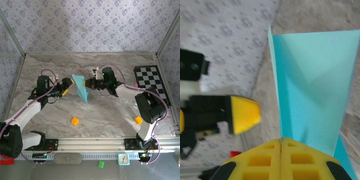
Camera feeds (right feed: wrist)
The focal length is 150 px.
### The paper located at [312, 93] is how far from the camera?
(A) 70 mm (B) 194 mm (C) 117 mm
C

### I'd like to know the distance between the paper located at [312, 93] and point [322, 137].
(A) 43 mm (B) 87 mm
A

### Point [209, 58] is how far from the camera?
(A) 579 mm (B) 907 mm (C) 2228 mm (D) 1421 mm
A

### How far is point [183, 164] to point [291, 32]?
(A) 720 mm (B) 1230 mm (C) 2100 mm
A

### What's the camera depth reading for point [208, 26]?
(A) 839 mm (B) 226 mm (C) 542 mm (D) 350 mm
C

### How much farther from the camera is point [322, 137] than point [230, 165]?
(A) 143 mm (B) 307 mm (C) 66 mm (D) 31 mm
C

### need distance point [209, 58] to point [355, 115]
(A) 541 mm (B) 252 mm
A

